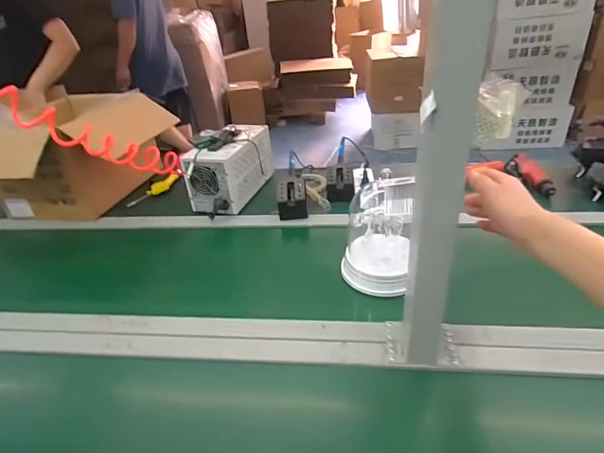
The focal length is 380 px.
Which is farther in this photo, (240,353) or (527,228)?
(240,353)

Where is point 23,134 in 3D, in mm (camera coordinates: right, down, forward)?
(-782, -257, 1081)

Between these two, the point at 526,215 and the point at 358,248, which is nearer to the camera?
the point at 526,215

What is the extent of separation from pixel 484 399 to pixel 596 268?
474 mm

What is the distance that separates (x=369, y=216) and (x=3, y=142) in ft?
3.27

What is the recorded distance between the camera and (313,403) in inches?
28.58

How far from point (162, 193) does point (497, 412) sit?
3.217 ft

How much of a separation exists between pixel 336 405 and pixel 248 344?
0.23m

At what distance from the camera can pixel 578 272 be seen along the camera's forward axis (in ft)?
1.09

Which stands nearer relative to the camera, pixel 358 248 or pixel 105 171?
pixel 358 248

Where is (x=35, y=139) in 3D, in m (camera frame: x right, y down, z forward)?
(-0.780, -0.254, 1.127)

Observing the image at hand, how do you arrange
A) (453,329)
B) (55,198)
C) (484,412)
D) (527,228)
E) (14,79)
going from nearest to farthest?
(527,228) < (453,329) < (484,412) < (55,198) < (14,79)

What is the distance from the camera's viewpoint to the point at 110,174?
3.247 ft

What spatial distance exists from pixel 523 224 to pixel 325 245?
694 mm

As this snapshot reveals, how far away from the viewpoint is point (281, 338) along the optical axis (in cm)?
63.5

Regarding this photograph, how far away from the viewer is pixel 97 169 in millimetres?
953

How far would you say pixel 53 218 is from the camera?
1.04 meters

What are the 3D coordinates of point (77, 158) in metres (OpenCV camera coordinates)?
(-0.529, -0.161, 0.905)

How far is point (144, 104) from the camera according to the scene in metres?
1.14

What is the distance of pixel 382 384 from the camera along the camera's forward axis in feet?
2.44

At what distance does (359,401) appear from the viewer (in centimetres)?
73.7

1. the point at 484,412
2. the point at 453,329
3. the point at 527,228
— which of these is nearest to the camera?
the point at 527,228

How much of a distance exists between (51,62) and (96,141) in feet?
1.93
